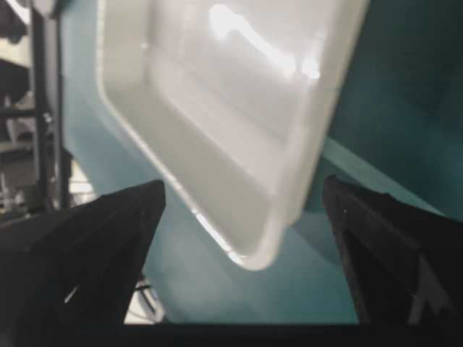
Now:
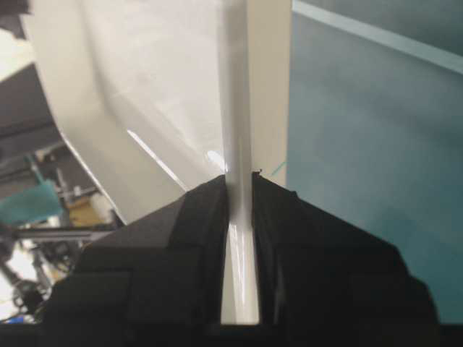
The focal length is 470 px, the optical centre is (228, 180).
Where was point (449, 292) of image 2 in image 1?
out of view
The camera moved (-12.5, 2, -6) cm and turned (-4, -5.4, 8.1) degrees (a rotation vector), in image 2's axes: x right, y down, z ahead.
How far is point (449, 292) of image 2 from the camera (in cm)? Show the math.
In image 1: out of view, so can't triangulate
Estimated depth ≈ 43.1 cm
